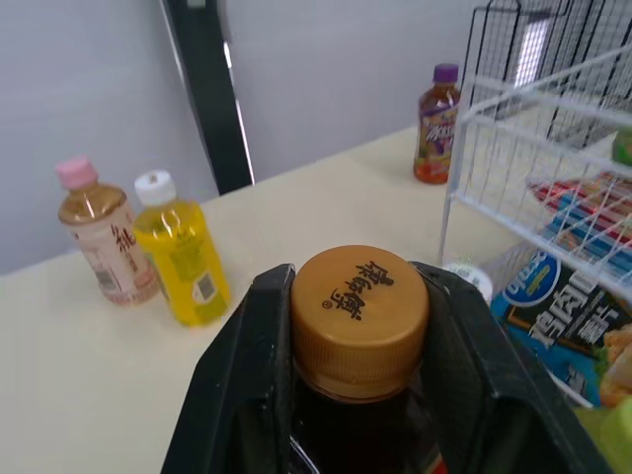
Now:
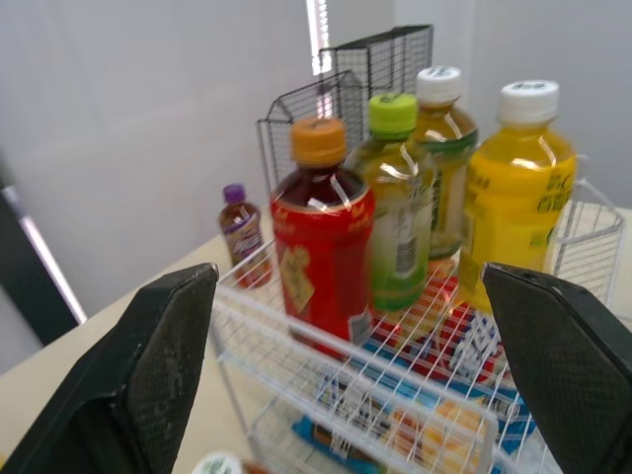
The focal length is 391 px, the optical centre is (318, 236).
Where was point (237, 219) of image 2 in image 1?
[440, 103]
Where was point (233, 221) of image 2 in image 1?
[435, 104]
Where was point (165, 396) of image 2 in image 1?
on the gripper
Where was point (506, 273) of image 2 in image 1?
on the gripper
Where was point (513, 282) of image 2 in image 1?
on the gripper
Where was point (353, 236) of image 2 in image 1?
out of view
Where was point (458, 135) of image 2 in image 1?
out of view
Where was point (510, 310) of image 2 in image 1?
on the gripper
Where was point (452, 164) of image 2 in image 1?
out of view
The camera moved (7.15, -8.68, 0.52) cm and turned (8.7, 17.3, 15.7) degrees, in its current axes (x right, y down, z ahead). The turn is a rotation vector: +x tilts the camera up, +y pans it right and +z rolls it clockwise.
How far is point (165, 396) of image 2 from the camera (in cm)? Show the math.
Match in image 1: it moves with the camera, so can't triangulate
Estimated depth ≈ 6.8 cm
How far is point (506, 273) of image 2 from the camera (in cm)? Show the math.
Match in image 1: it moves with the camera, so can't triangulate
Estimated depth ≈ 9.2 cm
